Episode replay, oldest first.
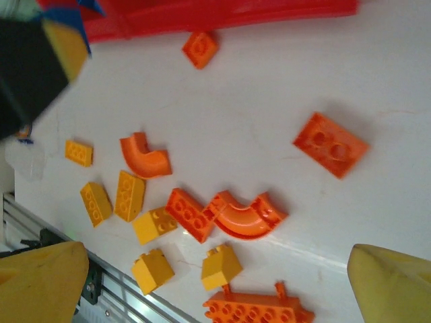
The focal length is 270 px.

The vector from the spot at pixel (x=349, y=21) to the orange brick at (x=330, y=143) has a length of 9.9cm.
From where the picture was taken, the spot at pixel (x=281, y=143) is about 24.5cm away.
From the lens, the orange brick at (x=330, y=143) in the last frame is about 20.2cm away.
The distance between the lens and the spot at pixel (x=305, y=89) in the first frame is 22.9cm.
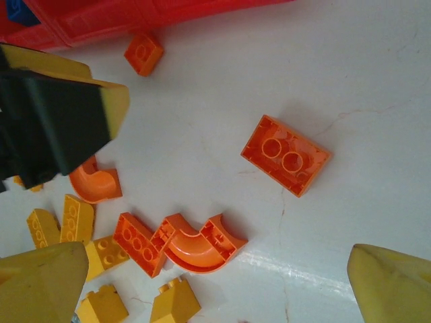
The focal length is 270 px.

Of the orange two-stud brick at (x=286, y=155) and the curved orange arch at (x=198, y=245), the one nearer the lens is the orange two-stud brick.
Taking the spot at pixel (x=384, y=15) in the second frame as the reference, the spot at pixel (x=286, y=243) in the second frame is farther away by 3.6cm.
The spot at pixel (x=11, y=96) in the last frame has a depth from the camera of 12.6cm.
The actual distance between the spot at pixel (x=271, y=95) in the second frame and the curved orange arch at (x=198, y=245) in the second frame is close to 13.1cm.
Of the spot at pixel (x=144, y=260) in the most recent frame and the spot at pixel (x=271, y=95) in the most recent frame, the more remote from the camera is the spot at pixel (x=144, y=260) in the most recent frame.
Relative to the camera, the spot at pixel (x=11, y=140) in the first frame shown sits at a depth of 54.7cm.
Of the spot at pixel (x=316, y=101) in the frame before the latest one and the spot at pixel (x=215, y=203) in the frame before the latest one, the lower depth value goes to the spot at pixel (x=316, y=101) in the frame before the latest one.
